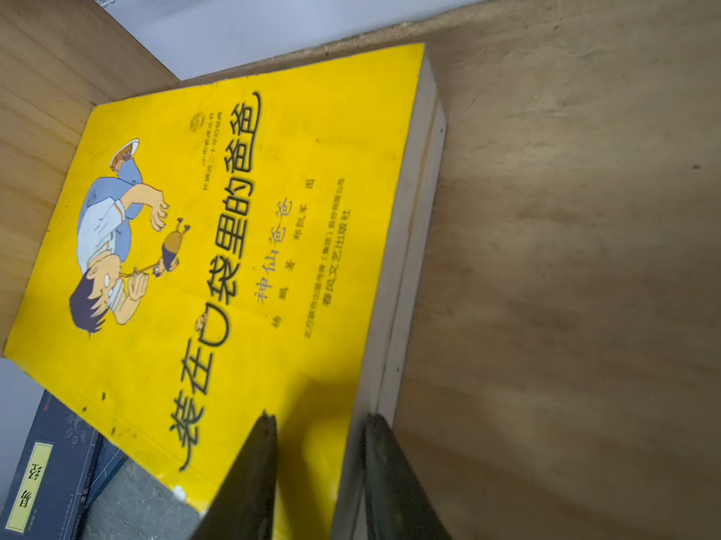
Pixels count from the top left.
Operator: Tell me the along-axis distance from the gripper's tips to the yellow book. In centimetres, please.
Robot: Measured along the approach axis, the fingertips are short of the yellow book by 4.0cm.
Operator: In image space from the wrist cam, does the gripper go up or down toward the yellow book?
Robot: In this camera frame, the fingers aim at the yellow book once they move up.
Operator: I need to center on the yellow book. Shift left or right?
Robot: For alignment with the yellow book, the direction of travel is left.
